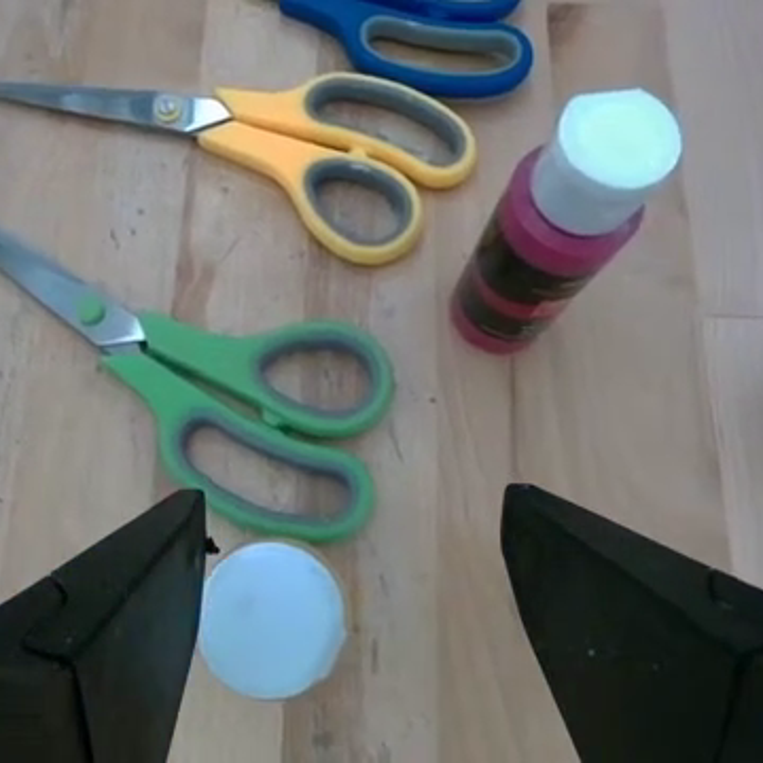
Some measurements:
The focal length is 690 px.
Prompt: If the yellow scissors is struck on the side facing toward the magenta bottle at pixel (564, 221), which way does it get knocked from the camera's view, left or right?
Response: left

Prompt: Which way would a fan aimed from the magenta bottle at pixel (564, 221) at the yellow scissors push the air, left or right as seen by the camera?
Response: left

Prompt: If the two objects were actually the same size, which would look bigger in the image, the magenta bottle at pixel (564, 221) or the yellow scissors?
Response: the magenta bottle

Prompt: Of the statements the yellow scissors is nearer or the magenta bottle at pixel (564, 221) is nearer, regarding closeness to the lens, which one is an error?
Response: the yellow scissors is nearer

